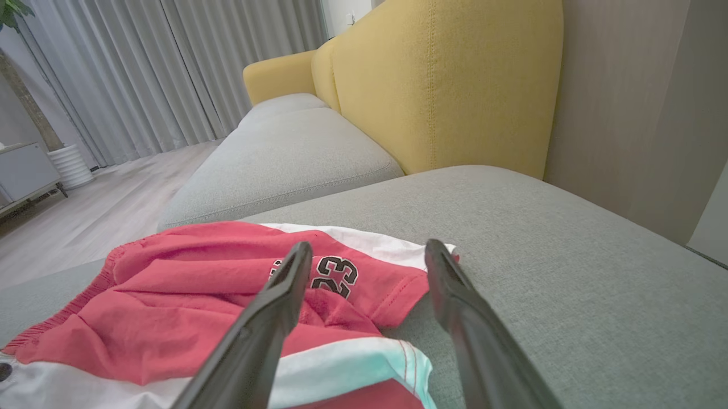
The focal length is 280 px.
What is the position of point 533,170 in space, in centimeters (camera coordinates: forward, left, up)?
(62.7, -37.9, 12.9)

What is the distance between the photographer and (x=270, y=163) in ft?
2.169

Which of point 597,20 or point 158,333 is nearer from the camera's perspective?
point 158,333

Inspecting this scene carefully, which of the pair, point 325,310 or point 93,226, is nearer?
point 325,310

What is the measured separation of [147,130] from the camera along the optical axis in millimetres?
3065

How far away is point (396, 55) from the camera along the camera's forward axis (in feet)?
1.871

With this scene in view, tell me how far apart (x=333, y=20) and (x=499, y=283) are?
9.959 ft

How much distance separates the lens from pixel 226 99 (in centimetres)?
311.9

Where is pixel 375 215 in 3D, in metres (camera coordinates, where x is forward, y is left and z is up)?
(0.354, -0.013, 0.015)

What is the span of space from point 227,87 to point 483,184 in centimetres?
349.9

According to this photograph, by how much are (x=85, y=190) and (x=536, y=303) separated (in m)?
3.363

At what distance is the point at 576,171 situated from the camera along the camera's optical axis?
58.1cm

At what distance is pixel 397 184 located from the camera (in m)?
0.450

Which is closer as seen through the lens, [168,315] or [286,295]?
[286,295]

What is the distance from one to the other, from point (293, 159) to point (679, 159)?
2.376ft

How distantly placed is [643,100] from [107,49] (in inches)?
160.44

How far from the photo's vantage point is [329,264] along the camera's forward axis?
207mm

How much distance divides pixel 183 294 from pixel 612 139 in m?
0.688

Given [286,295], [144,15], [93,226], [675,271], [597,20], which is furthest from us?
[144,15]

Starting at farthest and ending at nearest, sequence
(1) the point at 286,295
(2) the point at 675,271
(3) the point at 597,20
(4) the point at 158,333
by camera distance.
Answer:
(3) the point at 597,20 → (2) the point at 675,271 → (4) the point at 158,333 → (1) the point at 286,295

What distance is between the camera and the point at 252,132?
1067mm

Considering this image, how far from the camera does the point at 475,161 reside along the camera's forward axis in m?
0.581

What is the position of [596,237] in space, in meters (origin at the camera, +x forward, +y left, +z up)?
(0.262, -0.221, -0.010)
